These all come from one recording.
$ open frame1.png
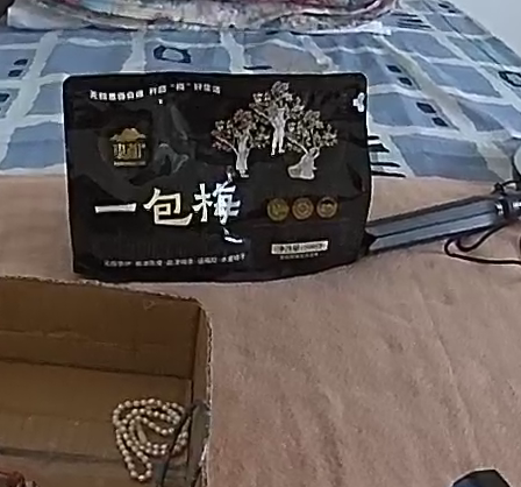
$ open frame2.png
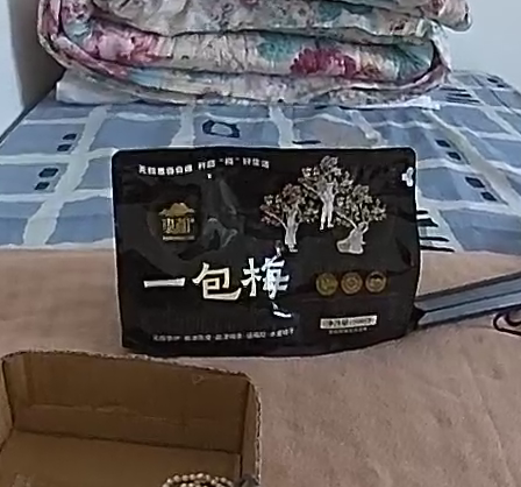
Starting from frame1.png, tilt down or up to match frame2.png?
up
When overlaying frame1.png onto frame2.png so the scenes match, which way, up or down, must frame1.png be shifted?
down
